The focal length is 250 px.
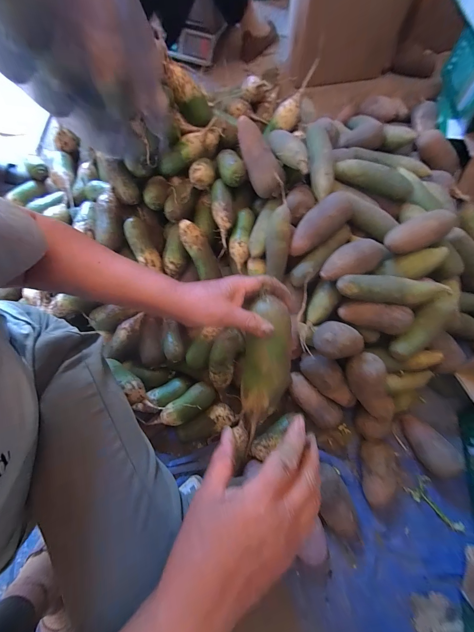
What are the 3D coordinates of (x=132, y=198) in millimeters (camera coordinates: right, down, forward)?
(-273, -307, 665)

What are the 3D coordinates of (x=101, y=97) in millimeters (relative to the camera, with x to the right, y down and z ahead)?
(-235, -378, 440)

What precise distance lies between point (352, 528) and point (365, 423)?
0.697 feet

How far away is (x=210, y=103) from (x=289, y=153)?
395mm

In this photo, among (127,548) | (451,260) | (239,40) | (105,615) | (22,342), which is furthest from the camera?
(239,40)

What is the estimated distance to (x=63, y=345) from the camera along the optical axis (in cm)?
34.3

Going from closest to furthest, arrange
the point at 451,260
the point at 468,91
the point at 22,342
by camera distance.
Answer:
the point at 22,342 < the point at 451,260 < the point at 468,91

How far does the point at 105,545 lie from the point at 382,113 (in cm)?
116.9

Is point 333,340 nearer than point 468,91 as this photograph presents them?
Yes

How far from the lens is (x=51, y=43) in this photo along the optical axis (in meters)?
0.357

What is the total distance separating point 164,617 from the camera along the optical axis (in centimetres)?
15.7

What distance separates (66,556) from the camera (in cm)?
21.5

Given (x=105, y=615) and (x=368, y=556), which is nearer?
(x=105, y=615)

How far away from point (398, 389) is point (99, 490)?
59.4 cm

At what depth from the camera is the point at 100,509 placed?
23.8 centimetres

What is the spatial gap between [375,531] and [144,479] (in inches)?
22.96

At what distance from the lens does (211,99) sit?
29.91 inches

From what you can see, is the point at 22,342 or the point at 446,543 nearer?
the point at 22,342

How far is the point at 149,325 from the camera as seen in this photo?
26.02 inches

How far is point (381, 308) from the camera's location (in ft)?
1.699

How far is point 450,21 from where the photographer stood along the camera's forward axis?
2.685 ft

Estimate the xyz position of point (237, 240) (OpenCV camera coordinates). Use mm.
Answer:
(2, -184, 624)

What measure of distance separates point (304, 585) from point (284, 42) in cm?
176.5
